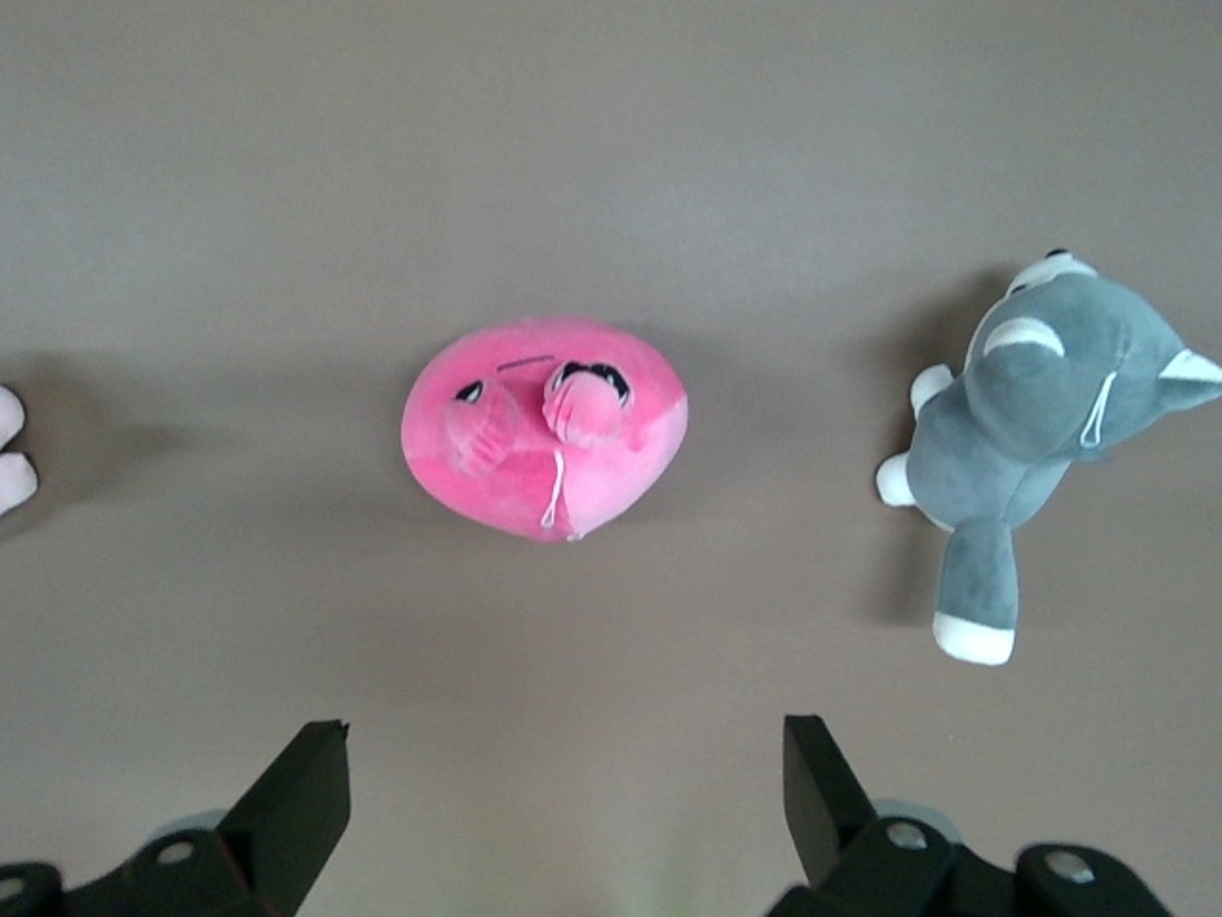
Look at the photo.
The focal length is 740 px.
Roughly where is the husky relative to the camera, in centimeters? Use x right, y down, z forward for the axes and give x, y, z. [25.3, -1.9, 44.6]
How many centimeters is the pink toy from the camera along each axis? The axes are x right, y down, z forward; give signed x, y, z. [-3.8, -1.8, 41.8]
